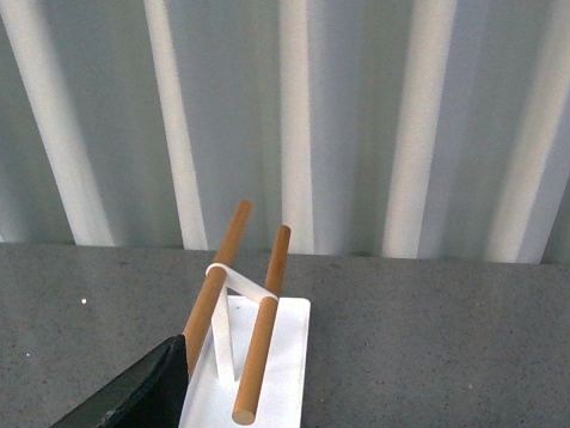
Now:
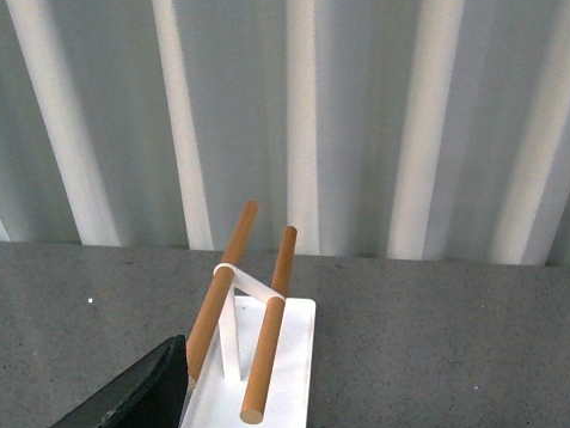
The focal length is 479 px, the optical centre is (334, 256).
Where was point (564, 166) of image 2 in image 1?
[559, 164]
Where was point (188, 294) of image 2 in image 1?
[182, 294]
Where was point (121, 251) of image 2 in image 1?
[115, 251]
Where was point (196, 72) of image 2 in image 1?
[189, 71]
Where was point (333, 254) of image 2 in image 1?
[328, 253]
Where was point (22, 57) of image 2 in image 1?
[13, 57]
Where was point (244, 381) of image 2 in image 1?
[237, 381]
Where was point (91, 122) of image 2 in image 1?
[83, 122]
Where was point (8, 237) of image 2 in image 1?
[2, 238]
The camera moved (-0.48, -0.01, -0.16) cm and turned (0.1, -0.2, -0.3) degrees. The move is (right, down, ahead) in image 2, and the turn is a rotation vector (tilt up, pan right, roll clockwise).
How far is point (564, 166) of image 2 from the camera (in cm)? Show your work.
Match in image 1: (559, 164)
Lens distortion: small
With the camera's turn undone = (559, 164) rotated by (-0.1, 0.2, 0.3) degrees = (561, 166)
Shift in x = 561 − 564 = -3 px, too small to triangulate
Estimated depth ≈ 60.9 cm
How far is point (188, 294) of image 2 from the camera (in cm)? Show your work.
Match in image 1: (182, 294)
Lens distortion: small
With the camera's turn undone = (182, 294) rotated by (-0.1, 0.2, 0.3) degrees = (184, 294)
Shift in x = 184 − 188 = -4 px, too small to triangulate
Estimated depth ≈ 59.1 cm
